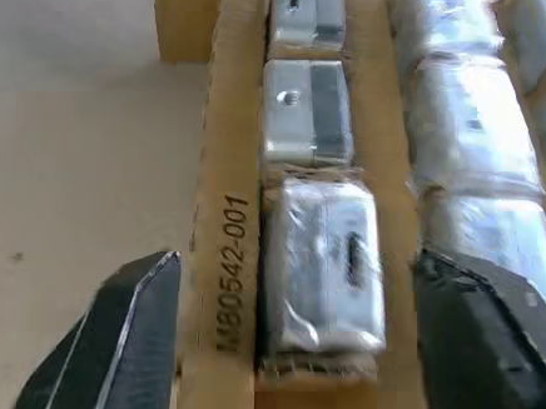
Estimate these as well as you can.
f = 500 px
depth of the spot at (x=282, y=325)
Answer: 9.5 cm
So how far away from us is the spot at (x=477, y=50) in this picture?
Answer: 14.6 cm
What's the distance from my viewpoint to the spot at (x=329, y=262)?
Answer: 10.2 cm
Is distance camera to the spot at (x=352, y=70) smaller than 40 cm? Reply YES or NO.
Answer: YES
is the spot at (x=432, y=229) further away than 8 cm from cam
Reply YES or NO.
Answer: YES
